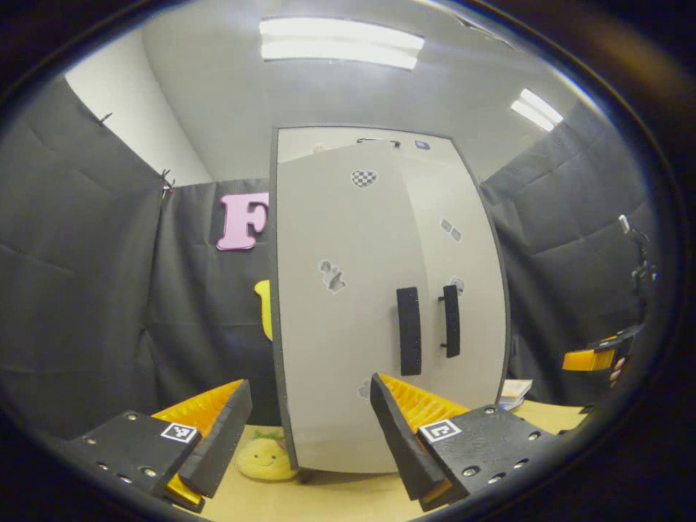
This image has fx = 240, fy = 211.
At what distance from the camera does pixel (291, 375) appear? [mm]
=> 380mm
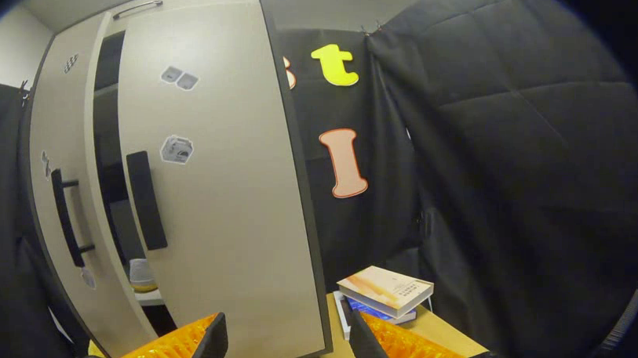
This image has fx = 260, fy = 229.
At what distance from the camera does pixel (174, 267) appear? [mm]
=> 273mm
